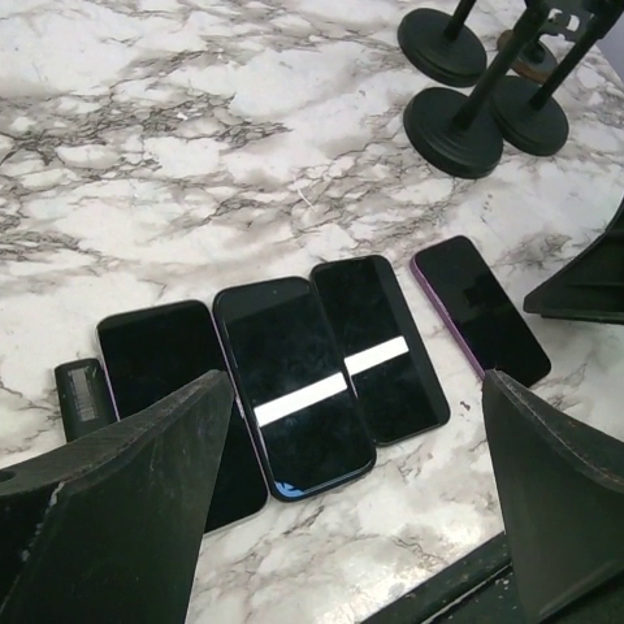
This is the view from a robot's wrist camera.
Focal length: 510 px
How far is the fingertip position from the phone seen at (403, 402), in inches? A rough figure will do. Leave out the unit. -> 9
